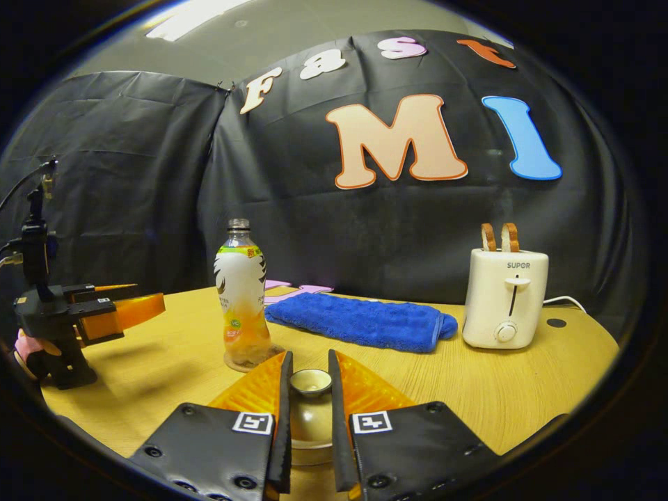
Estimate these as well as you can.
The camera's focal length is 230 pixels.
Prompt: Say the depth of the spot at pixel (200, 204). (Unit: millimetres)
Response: The spot at pixel (200, 204) sits about 1021 millimetres away.

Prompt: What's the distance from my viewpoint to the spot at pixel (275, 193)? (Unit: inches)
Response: 34.4 inches.

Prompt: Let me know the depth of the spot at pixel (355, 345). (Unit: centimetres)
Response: The spot at pixel (355, 345) sits about 35.0 centimetres away.

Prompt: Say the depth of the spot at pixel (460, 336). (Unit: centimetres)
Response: Approximately 34.5 centimetres.

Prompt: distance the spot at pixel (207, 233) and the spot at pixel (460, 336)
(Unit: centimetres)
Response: Close to 117.2 centimetres.

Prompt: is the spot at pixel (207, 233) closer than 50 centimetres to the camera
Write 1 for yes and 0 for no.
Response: 0

